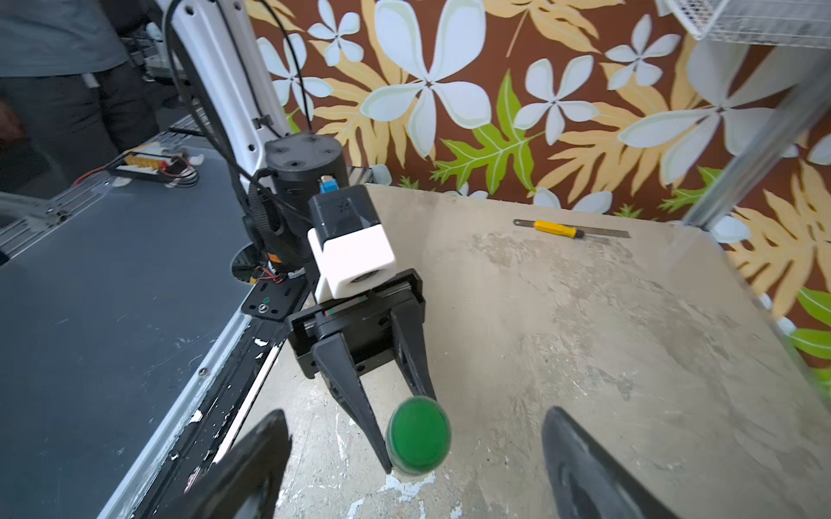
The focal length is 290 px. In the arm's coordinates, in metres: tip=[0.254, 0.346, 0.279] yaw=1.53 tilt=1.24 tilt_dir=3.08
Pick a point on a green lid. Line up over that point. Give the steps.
Green lid: at (420, 424)
Spot straight below the gripper: (407, 470)
Offset right in the image ≈ 0.006 m
Offset up in the image ≈ 0.019 m
Image right, in the arm's axes = (cos(yaw), sin(yaw)) = (cos(1.53), sin(1.53)) = (0.041, 0.999)
Image up, in the arm's axes = (-sin(yaw), cos(yaw)) = (-0.999, 0.041)
Move = offset right × image right + offset up × image up = 0.006 × (0.041, 0.999) + 0.019 × (-0.999, 0.041) = (-0.019, 0.007) m
Goal = tip + move = (0.254, 0.346) + (-0.019, 0.007) = (0.235, 0.353) m
Distance to move = √((-0.019)² + 0.007²) = 0.02025 m
Lined up before moving (within 0.02 m)? 0.02025 ≥ 0.02, so no
